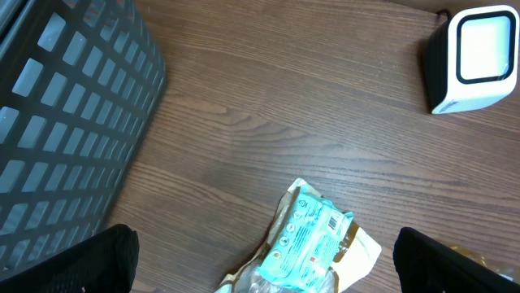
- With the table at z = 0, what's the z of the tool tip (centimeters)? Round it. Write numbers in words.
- thirty centimetres
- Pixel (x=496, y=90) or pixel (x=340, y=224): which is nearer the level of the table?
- pixel (x=340, y=224)
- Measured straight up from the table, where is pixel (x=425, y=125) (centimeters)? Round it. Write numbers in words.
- zero centimetres
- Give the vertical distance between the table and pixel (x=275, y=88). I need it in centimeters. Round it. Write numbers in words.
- zero centimetres
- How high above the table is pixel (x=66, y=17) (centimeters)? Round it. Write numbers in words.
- twenty-three centimetres
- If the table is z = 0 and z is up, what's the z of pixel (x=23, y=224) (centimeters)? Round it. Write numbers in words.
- eighteen centimetres
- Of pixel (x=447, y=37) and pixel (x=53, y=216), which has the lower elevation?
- pixel (x=447, y=37)
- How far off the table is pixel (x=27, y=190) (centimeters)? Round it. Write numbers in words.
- nineteen centimetres
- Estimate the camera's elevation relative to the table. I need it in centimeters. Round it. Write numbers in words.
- forty centimetres
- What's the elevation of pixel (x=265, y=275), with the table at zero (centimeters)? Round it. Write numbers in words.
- four centimetres
